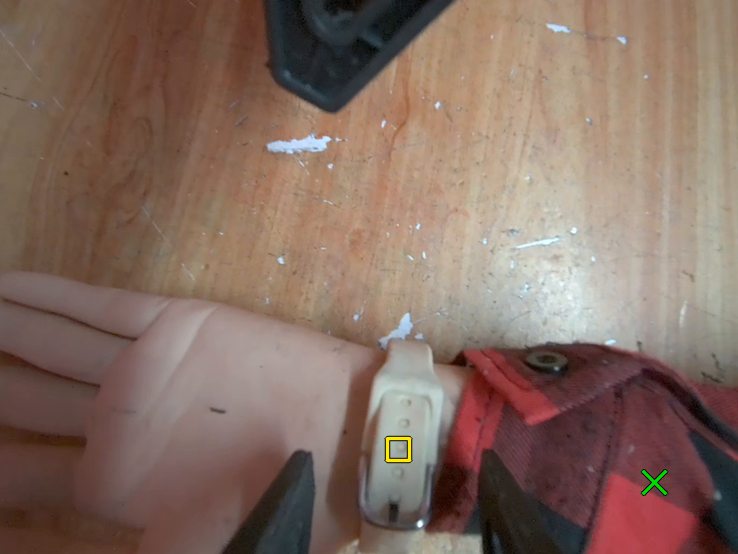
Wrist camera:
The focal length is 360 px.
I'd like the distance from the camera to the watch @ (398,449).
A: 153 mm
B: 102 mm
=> B
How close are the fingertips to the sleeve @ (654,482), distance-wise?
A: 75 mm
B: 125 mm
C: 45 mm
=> A
